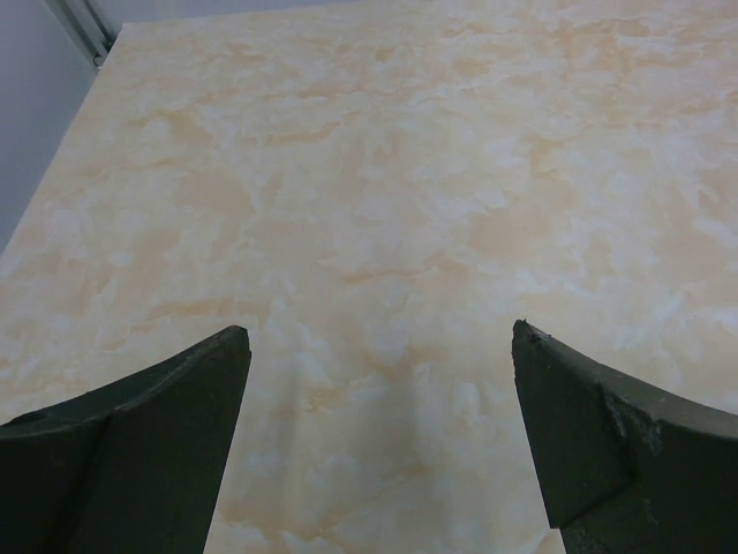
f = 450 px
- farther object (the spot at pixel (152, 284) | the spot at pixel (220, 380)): The spot at pixel (152, 284).
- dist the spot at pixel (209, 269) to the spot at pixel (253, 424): 10 cm.
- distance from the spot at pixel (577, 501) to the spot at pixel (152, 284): 26 cm.
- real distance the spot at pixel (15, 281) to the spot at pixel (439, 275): 27 cm.
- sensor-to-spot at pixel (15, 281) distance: 29 cm.
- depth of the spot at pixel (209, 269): 28 cm.
